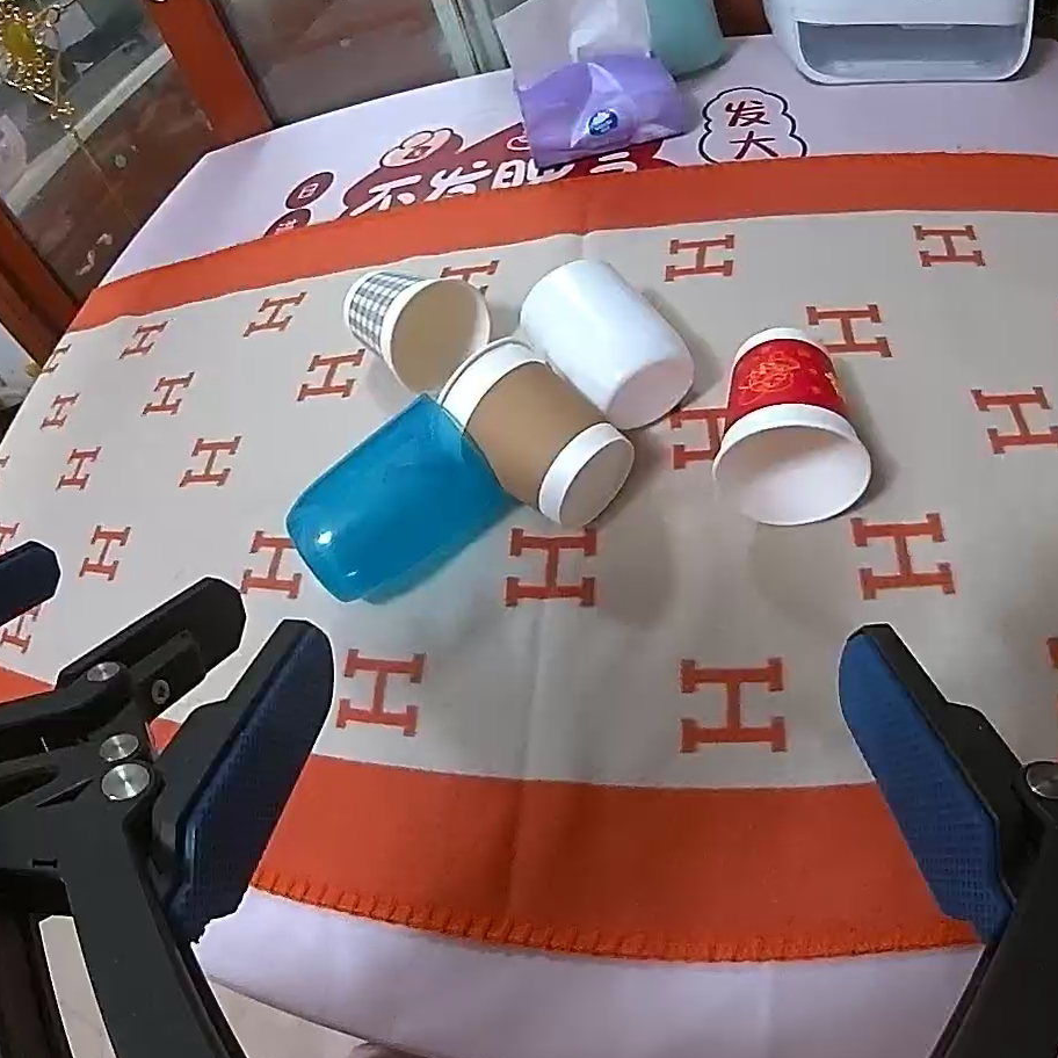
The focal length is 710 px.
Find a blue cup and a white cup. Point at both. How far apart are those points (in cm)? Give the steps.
Blue cup: at (410, 497), depth ≈ 34.9 cm
White cup: at (596, 330), depth ≈ 38.1 cm
Gap across the image ≈ 12.9 cm
Depth gap = 38.1 - 34.9 = 3.2 cm
Distance = sqrt(gap across the image^2 + depth gap^2) = sqrt(12.9^2 + 3.2^2) = 13.3 cm
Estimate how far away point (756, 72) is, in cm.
64.5
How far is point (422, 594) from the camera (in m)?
0.37
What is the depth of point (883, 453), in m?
0.36
